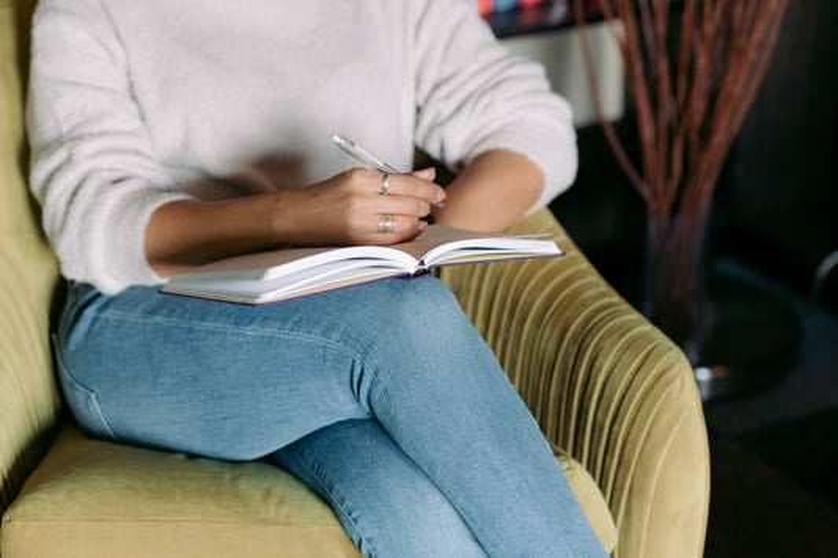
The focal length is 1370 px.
What is the true length of the open notebook near 349,266, not its size in pixels? About 28.8 centimeters
What's the distance from my viewpoint to the open notebook near 349,266? About 99.4 centimeters
Grasp planning: width of the silver pen near 368,159? About 1.1 centimeters
Please report the distance between the lens and the silver pen near 368,159. About 111.8 centimeters
